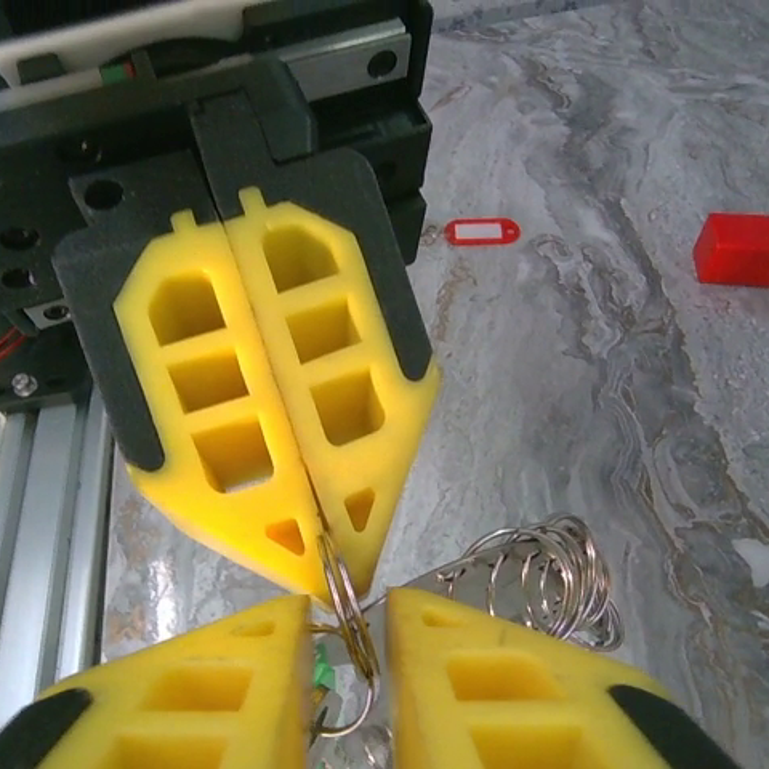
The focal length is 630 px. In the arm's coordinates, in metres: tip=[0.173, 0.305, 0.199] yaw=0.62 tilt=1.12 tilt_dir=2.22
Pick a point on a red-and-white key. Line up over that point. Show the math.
Red-and-white key: at (478, 233)
Where the gripper would land: (350, 622)
Offset right in the image ≈ 0.078 m
Offset up in the image ≈ 0.306 m
Image right, in the arm's axes = (cos(yaw), sin(yaw)) = (cos(0.62), sin(0.62)) = (0.814, 0.581)
Image up, in the arm's axes = (-sin(yaw), cos(yaw)) = (-0.581, 0.814)
Move = offset right × image right + offset up × image up = 0.078 × (0.814, 0.581) + 0.306 × (-0.581, 0.814) = (-0.114, 0.294) m
Goal = tip + move = (0.173, 0.305) + (-0.114, 0.294) = (0.059, 0.599) m
Distance to move = √((-0.114)² + 0.294²) = 0.315 m
Already lined up (within 0.02 m)? 0.315 ≥ 0.02, so no
